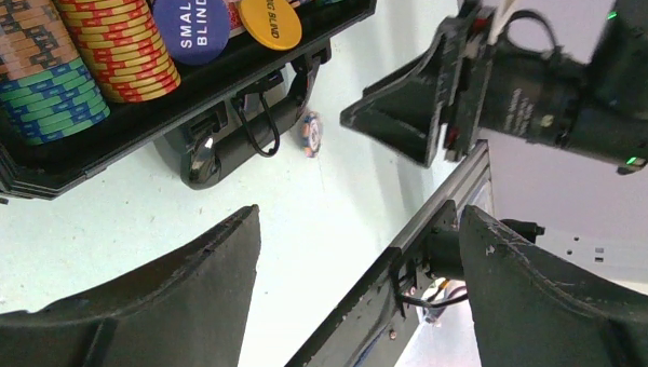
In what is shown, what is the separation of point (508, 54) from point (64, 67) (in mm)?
237

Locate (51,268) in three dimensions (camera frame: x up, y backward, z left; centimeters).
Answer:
(-4.2, -24.7, 13.6)

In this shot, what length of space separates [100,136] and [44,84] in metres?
0.033

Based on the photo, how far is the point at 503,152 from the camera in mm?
830

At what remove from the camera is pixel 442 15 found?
66.3 cm

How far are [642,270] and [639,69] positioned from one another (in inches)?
12.60

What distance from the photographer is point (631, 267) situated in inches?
17.75

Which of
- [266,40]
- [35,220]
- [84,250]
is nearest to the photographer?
[35,220]

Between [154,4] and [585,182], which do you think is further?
[585,182]

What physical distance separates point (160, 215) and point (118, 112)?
0.283ft

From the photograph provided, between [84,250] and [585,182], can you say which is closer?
[84,250]

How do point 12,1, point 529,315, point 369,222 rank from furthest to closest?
1. point 369,222
2. point 12,1
3. point 529,315

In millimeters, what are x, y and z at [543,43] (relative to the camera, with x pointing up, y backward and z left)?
(223, -700, -350)

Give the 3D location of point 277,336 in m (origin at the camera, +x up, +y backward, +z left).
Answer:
(-0.124, -0.391, 0.037)

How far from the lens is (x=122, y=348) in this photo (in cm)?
6.8

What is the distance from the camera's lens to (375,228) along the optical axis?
1.694 feet

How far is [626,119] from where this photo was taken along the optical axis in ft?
0.826

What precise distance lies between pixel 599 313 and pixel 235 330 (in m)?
0.088

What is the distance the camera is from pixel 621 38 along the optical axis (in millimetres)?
206

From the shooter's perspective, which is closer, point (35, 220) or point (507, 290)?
point (507, 290)

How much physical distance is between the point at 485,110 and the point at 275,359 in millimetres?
258

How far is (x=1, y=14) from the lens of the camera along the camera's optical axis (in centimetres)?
18.4

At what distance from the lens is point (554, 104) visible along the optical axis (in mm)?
269
